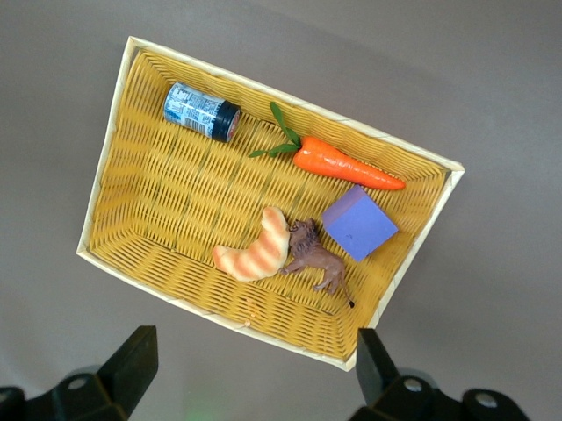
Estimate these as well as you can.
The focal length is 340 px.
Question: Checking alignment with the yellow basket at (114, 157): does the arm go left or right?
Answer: Left.

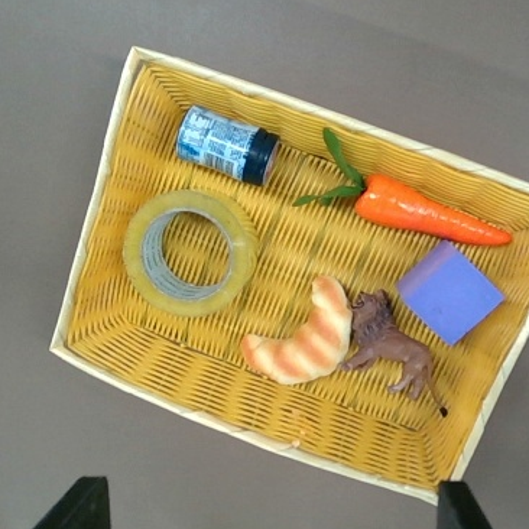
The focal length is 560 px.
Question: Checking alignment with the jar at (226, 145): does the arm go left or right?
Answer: Left.

